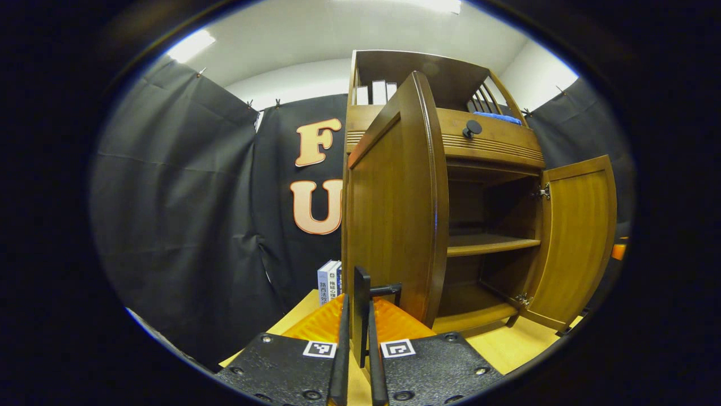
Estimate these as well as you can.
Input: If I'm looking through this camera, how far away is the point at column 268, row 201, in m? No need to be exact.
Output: 1.01 metres.
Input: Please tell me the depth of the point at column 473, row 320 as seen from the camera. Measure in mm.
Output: 381 millimetres.
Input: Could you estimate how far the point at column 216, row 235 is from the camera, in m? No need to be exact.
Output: 0.70 metres.
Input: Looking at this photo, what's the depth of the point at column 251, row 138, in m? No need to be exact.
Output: 0.99 metres.
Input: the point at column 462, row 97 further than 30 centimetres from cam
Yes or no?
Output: Yes.
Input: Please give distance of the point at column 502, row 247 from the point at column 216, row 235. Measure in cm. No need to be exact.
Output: 116 centimetres.
